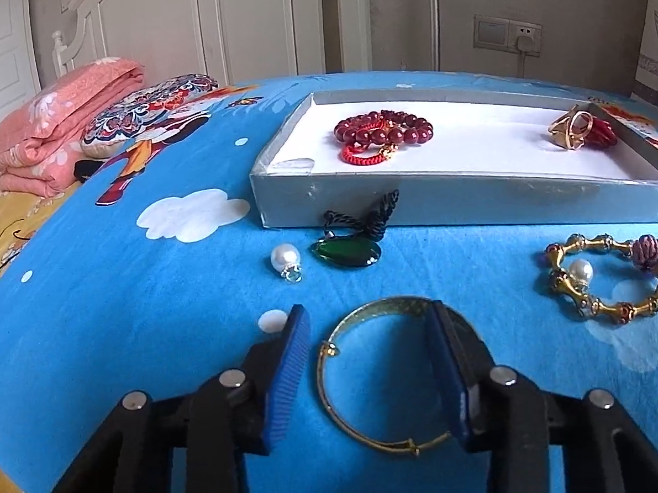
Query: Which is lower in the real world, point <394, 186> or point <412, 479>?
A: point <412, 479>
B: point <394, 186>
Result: A
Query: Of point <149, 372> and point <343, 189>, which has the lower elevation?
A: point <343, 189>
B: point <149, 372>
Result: B
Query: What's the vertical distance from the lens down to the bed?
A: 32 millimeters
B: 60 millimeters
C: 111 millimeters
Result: C
